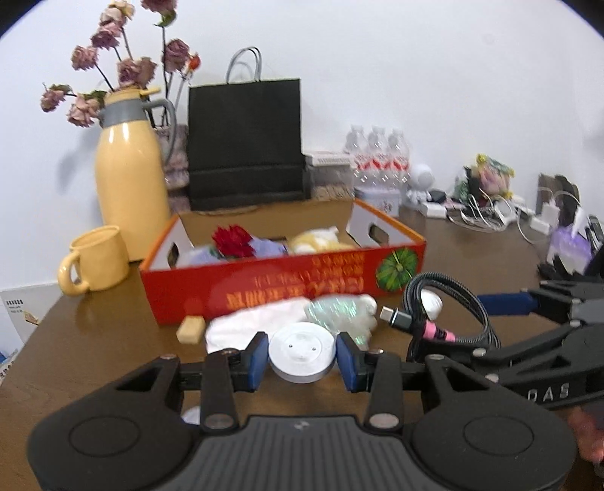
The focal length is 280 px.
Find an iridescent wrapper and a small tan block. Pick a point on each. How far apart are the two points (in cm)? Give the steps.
Iridescent wrapper: pixel (332, 311), depth ≈ 22.3 cm
Small tan block: pixel (190, 329), depth ≈ 26.8 cm
Difference across the image ≈ 14.2 cm
Depth difference = 26.8 - 22.3 = 4.5 cm
Total distance = sqrt(difference across the image^2 + depth difference^2) = sqrt(14.2^2 + 4.5^2) = 14.9 cm
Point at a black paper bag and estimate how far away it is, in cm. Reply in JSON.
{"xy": [245, 143], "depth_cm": 55.8}
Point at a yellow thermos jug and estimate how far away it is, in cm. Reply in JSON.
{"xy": [130, 177], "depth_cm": 39.1}
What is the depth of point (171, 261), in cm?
35.0
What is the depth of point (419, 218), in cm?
66.4
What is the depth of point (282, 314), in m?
0.28
